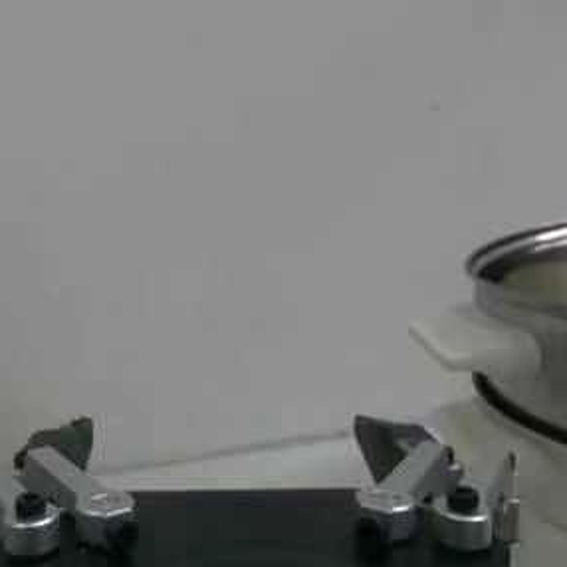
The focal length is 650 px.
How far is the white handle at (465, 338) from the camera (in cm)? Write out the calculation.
Real size: about 7.3 cm
Edge pixels: (410, 329), (539, 350)
Size in pixels = sqrt((539 - 410)^2 + (350 - 329)^2) = 131 px
Distance = focal length * real size / size in pixels = 650 * 7.3 / 131 = 36.2 cm
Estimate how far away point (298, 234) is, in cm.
66.0
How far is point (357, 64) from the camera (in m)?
0.63
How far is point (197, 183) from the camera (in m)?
0.65
